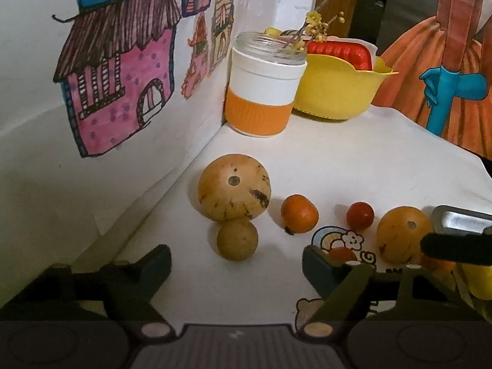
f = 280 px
estimated width of the white-and-orange jar @ x=266, y=72 = 7 centimeters
estimated width of the small brown round fruit @ x=237, y=242 = 3 centimeters
the white-and-orange jar @ x=266, y=72 vs the small brown round fruit @ x=237, y=242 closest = The small brown round fruit
measured distance the yellow round fruit @ x=401, y=230 to the white-and-orange jar @ x=266, y=72 = 19 centimeters
